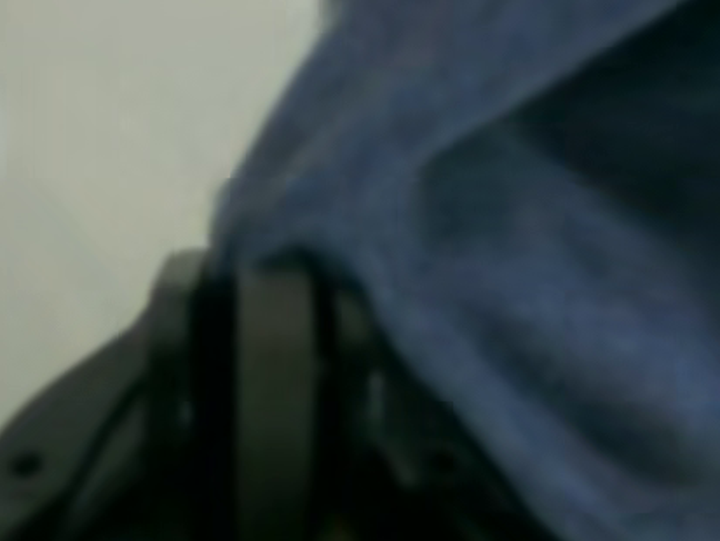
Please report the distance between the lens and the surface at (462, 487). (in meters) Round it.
Close to 0.08 m.
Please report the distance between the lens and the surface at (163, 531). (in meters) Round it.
Close to 0.09 m.
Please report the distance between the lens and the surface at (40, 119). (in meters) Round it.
Close to 0.30 m.
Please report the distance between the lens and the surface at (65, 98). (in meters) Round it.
Close to 0.31 m.
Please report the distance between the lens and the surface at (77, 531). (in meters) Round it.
Close to 0.08 m.
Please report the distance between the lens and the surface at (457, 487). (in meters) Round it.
Close to 0.08 m.
